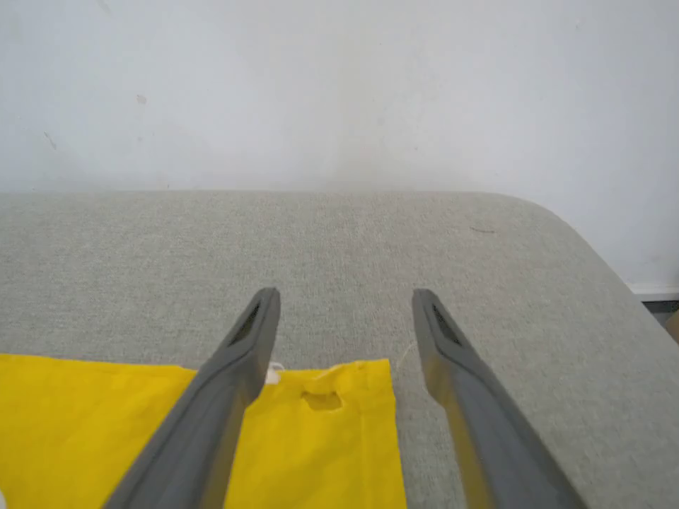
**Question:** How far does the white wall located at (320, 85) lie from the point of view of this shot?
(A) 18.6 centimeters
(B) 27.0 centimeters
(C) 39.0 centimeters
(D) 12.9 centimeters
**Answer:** (C) 39.0 centimeters

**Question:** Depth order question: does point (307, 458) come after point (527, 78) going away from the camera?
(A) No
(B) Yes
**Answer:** (A) No

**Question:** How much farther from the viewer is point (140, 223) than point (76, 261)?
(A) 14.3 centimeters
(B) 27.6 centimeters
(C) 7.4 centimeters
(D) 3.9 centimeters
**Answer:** (D) 3.9 centimeters

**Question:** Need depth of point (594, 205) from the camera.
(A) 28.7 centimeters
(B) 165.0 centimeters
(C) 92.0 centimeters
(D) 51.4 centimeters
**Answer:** (D) 51.4 centimeters

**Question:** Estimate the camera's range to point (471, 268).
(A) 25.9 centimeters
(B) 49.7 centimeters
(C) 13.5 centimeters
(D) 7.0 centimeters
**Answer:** (A) 25.9 centimeters

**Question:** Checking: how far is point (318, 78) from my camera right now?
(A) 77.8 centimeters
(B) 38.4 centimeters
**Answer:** (B) 38.4 centimeters

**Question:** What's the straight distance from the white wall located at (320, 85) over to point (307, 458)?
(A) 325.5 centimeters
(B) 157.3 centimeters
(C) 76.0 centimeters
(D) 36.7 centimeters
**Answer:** (D) 36.7 centimeters

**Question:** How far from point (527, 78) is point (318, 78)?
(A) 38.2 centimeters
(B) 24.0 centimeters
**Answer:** (B) 24.0 centimeters

